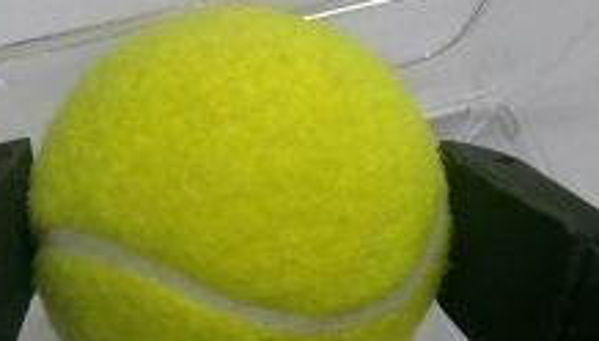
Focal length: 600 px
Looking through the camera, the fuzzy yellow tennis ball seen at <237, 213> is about 7.7 cm away.
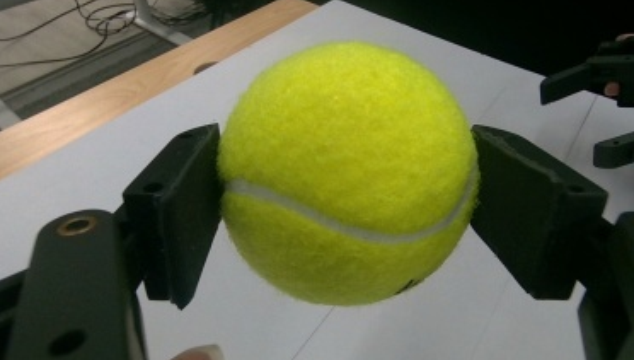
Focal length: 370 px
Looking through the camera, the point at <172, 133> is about 37.3 cm away.
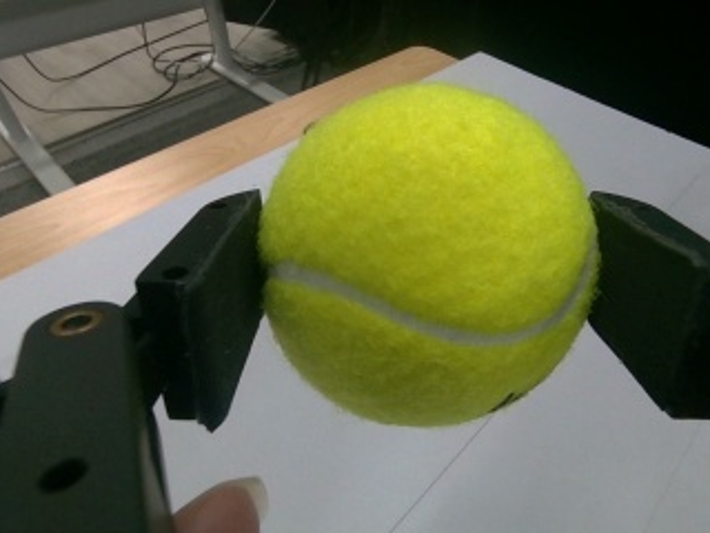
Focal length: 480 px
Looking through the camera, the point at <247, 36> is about 227.6 cm away.
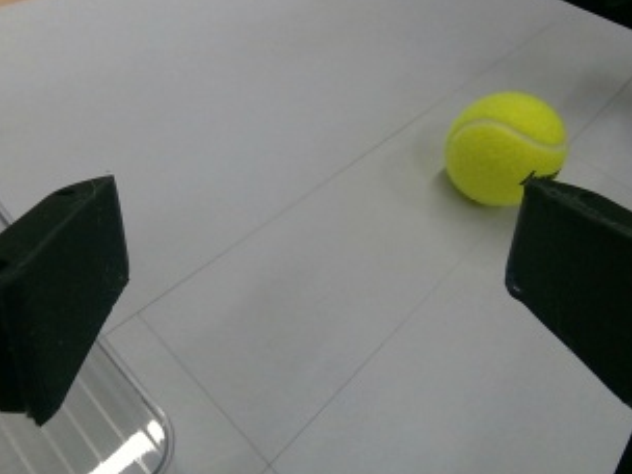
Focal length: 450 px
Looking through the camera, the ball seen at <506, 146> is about 24.9 cm away.
